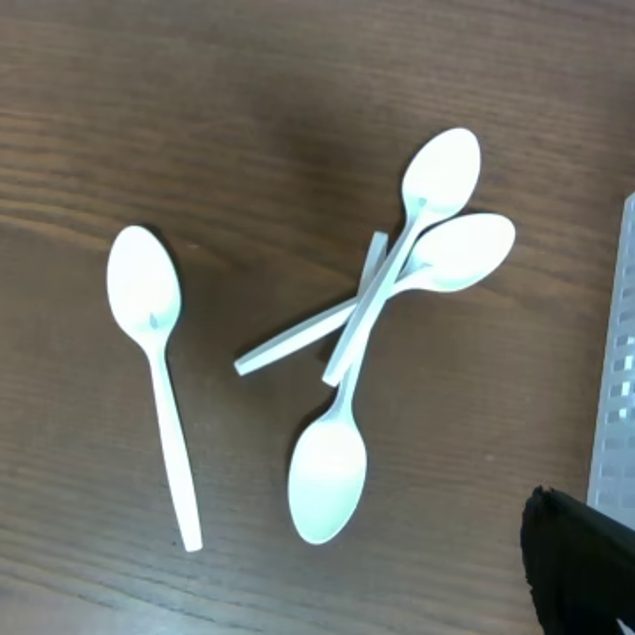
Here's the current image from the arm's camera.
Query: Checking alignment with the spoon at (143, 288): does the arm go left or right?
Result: Left, no doubt.
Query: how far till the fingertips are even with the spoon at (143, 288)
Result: Roughly 8.2 in.
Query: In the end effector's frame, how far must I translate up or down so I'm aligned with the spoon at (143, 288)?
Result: The gripper should go 1.8 in down.
